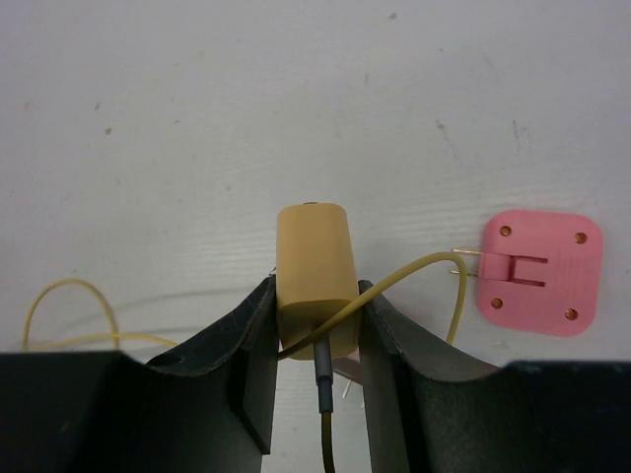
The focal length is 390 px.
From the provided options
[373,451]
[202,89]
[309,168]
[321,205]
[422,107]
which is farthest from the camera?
[202,89]

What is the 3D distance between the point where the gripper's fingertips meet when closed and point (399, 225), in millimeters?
113

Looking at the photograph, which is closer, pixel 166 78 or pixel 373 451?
pixel 373 451

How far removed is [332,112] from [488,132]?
0.332ft

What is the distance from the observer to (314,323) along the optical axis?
0.13m

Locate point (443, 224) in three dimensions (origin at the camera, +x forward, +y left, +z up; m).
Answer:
(0.238, -0.074, 0.011)

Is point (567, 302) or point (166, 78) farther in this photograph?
point (166, 78)

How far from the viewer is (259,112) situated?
0.28 m

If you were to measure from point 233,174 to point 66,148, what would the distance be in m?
0.18

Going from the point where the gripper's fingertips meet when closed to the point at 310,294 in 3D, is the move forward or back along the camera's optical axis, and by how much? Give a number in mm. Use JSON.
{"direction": "back", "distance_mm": 28}

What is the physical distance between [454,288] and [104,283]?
278 millimetres

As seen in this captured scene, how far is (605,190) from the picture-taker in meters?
0.21

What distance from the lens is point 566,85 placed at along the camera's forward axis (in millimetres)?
220

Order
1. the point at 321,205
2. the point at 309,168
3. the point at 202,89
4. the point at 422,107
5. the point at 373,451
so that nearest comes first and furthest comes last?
the point at 373,451
the point at 321,205
the point at 422,107
the point at 309,168
the point at 202,89

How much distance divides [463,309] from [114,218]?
28.0 cm

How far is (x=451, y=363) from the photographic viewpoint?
0.234ft

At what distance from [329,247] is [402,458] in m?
0.07

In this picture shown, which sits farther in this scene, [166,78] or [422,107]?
[166,78]

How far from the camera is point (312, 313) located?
0.12 metres

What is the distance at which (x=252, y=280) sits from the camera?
0.912ft

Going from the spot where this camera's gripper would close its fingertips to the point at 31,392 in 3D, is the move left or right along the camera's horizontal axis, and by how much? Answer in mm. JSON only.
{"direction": "left", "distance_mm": 23}

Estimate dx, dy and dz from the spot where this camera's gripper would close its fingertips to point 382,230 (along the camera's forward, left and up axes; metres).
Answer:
(0.101, -0.039, 0.026)

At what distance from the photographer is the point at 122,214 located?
31.9 cm

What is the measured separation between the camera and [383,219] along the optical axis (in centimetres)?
25.0

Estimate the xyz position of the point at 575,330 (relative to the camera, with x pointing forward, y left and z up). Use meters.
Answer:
(0.199, -0.131, -0.046)

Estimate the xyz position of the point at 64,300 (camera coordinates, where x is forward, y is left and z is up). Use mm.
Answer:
(337, 228, -50)

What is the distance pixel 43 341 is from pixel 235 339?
350 millimetres
